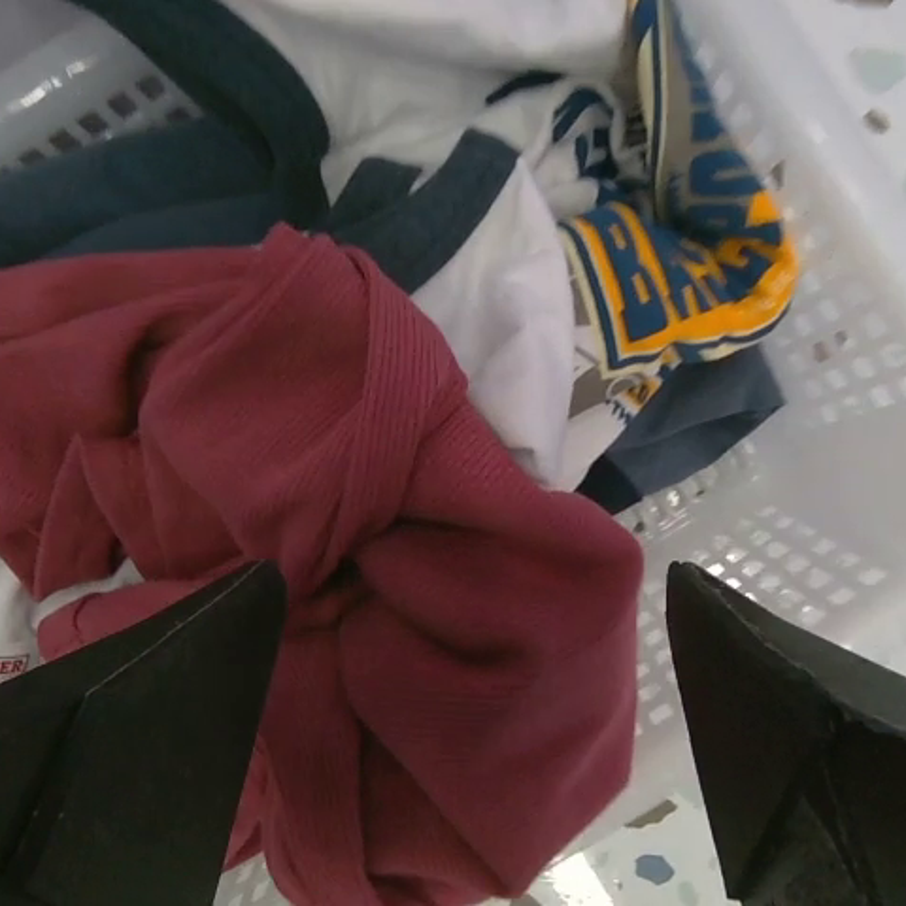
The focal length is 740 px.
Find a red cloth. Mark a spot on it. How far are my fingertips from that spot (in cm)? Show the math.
Where the fingertips would meet: at (471, 580), depth ≈ 14.8 cm
Red cloth: at (195, 414), depth ≈ 15.1 cm
Forward = object depth − fingertip depth = 15.1 − 14.8 = 0.3 cm
Right of the fingertips ≈ -5.7 cm
Down from the fingertips ≈ -3.4 cm
Distance = √(forward² + right² + down²) = √(0.3² + (-5.7)² + (-3.4)²) = 6.6 cm
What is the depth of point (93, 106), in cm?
21.5
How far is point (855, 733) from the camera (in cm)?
7.1
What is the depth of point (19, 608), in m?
0.212
